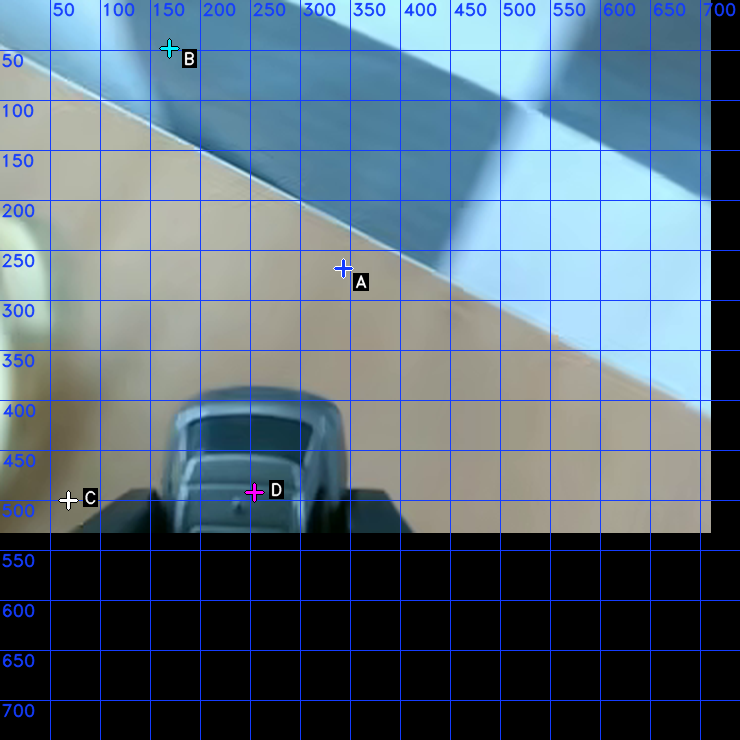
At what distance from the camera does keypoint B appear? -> ~30.2 cm
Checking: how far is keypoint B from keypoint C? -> ~17.3 cm
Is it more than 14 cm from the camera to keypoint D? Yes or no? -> no
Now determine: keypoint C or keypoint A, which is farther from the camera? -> keypoint A
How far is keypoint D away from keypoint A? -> ~21.2 cm
